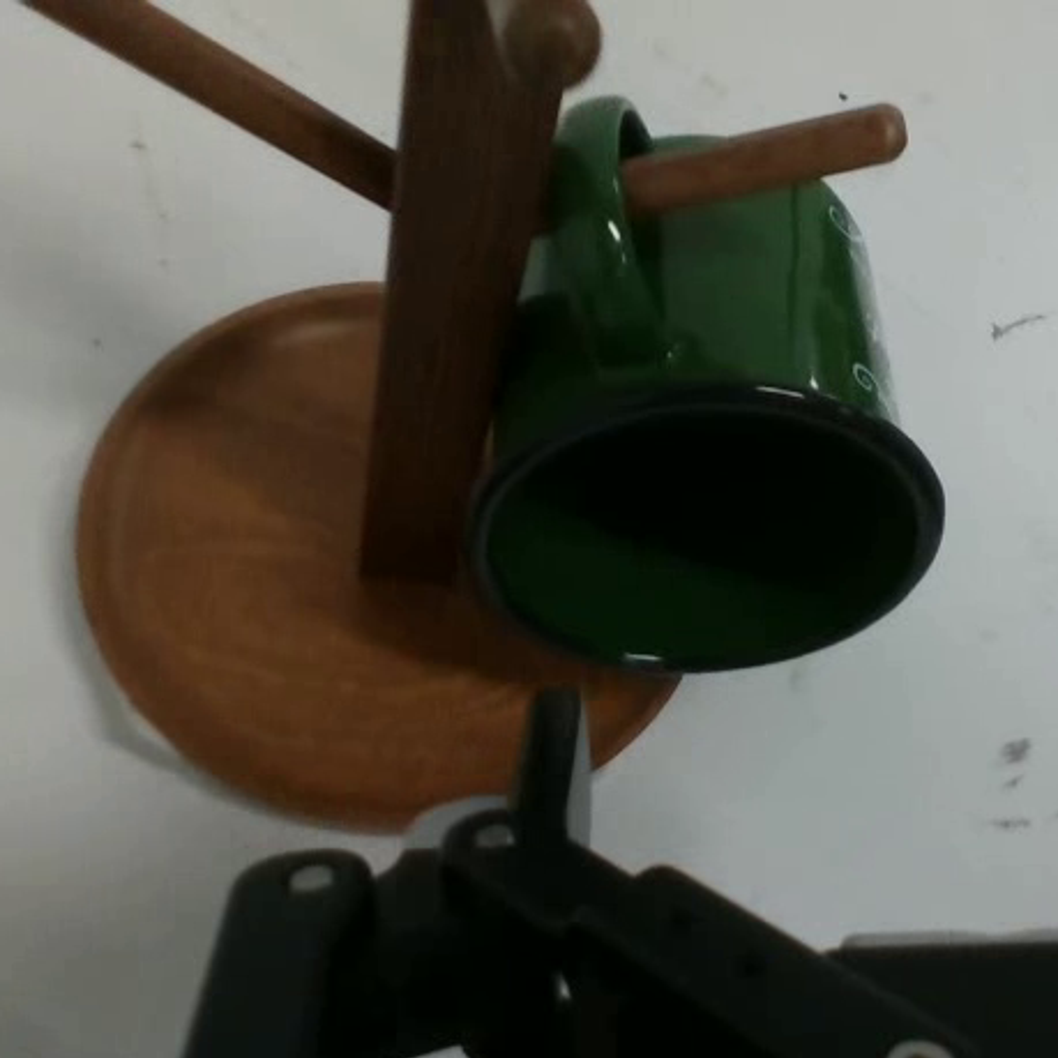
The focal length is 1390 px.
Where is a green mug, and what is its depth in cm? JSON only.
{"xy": [708, 496], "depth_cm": 31.4}
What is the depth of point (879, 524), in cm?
27.6
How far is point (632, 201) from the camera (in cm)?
22.9
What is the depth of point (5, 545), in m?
0.330
